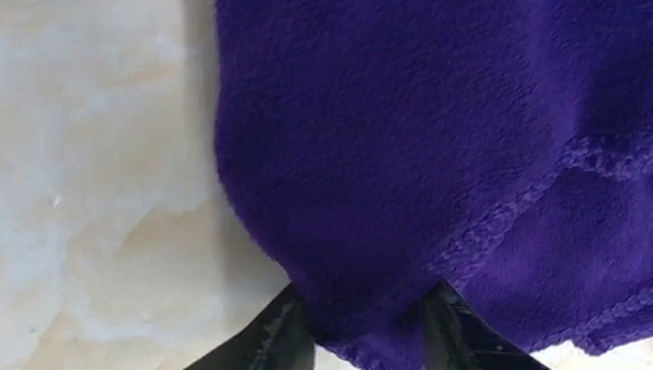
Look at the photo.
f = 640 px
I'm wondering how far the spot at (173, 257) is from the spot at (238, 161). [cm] 2.8 cm
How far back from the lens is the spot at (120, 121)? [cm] Around 12.5 cm.
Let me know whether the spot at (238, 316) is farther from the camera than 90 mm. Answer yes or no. Yes.
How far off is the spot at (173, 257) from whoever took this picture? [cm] 13.8 cm from the camera.
